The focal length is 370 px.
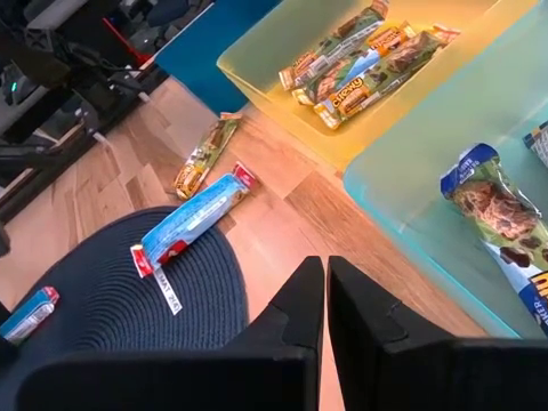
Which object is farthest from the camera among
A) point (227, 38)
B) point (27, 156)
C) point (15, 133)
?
point (15, 133)

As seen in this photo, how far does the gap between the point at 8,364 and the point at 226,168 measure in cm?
31.1

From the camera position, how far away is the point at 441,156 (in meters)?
0.233

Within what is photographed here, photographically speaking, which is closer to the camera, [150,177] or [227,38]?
[150,177]

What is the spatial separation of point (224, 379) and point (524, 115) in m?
0.280

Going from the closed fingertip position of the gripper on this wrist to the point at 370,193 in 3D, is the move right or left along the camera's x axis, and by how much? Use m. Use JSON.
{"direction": "right", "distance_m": 0.042}

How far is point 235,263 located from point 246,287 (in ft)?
0.088

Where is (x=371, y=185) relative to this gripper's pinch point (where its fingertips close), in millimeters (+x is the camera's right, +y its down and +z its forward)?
(43, -30, 105)

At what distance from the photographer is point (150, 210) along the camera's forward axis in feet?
1.413

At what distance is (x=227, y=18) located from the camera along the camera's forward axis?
56.5 cm

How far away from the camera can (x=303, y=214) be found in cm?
30.1

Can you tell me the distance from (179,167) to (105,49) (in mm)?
764

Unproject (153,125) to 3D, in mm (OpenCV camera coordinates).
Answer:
(-188, -127, 586)

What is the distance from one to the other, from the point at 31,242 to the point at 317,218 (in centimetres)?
48.8

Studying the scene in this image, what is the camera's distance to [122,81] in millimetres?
685

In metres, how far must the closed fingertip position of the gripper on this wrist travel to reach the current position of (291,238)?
0.184

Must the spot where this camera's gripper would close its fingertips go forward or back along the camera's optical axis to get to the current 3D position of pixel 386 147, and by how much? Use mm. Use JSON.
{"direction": "forward", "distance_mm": 102}

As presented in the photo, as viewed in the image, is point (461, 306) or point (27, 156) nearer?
point (461, 306)

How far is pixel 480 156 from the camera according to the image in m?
0.212

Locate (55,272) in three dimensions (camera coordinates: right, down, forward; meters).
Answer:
(-0.270, 0.083, 0.463)

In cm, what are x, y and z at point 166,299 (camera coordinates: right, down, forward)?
(-9.4, 8.2, 32.6)

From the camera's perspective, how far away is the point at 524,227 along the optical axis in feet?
0.598

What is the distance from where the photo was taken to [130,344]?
0.316m

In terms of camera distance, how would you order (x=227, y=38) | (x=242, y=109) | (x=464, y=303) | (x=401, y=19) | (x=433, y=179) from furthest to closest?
(x=227, y=38)
(x=242, y=109)
(x=401, y=19)
(x=433, y=179)
(x=464, y=303)

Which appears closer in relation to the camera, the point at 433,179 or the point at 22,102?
the point at 433,179

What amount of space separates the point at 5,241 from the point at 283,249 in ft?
0.920

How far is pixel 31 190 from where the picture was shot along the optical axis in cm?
68.1
